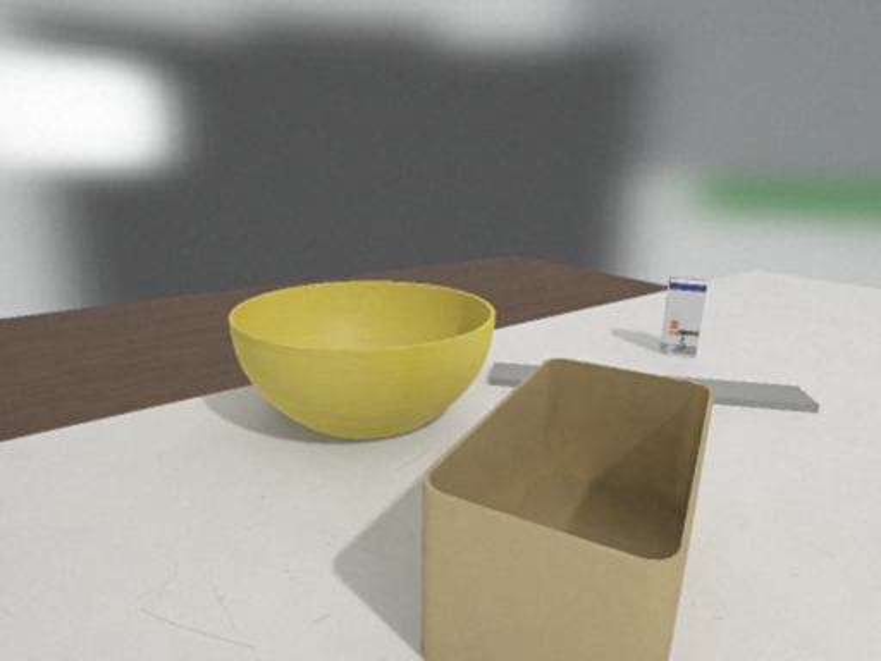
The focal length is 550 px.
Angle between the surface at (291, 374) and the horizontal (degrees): 81
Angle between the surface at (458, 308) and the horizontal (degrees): 83
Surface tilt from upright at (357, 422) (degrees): 39
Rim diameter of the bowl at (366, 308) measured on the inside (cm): 15.9
